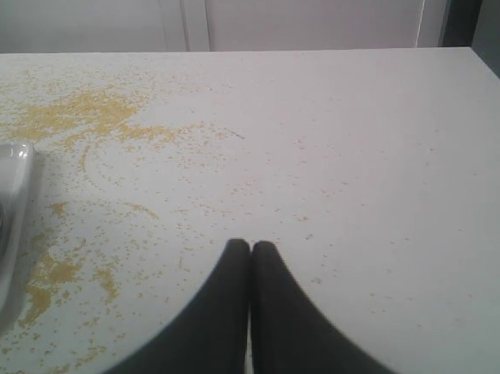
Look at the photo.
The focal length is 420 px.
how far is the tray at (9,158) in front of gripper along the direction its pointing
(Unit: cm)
34.7 centimeters

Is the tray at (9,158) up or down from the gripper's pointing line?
down

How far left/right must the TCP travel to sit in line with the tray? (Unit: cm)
left: 26.3 centimeters

